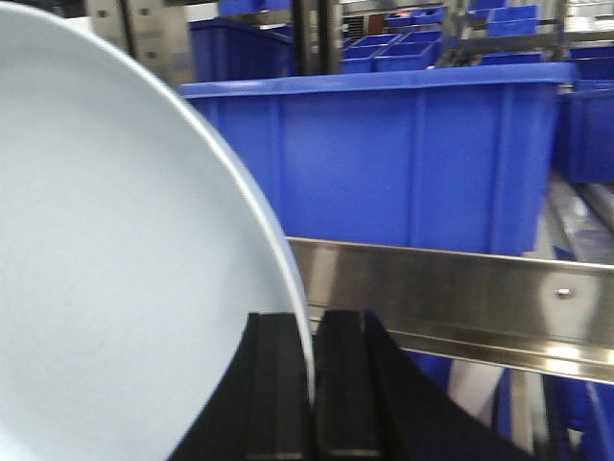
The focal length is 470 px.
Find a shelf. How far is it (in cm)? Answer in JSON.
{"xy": [537, 317], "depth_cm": 41.6}
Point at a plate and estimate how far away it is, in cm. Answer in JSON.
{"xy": [115, 259], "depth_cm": 15.4}
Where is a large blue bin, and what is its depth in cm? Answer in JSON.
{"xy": [403, 163], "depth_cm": 40.1}
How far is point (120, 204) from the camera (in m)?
0.15
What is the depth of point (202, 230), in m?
0.14
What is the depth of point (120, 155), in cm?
14.1
